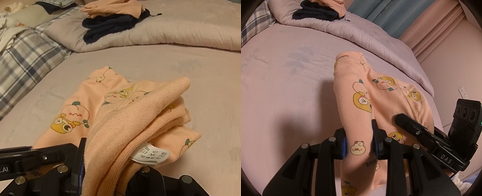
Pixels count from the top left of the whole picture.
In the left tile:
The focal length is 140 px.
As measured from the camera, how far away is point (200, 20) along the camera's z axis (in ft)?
1.373

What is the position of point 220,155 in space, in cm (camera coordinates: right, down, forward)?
(15.2, 8.0, 16.3)

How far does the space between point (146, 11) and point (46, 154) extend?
662 mm

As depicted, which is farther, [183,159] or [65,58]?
[65,58]

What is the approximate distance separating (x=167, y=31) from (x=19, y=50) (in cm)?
63.7

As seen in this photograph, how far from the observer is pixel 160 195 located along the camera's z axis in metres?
0.057

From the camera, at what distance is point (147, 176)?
7.1 cm

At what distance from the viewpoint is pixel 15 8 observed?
0.731 meters

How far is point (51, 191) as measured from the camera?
0.053 metres

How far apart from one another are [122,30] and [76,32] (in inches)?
10.56

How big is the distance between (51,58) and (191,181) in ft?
2.326

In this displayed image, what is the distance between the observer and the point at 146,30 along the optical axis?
475mm

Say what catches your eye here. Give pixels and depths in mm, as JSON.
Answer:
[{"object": "plaid pillow", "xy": [18, 63], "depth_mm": 506}, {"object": "white care label", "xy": [150, 154], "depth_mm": 74}, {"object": "dark garment", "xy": [110, 26], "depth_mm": 532}]

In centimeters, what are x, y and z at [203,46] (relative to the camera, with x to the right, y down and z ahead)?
(27.3, -16.9, 39.2)

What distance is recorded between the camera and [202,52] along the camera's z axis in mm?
368

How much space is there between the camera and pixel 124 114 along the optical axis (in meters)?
0.077

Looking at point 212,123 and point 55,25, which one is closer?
point 212,123
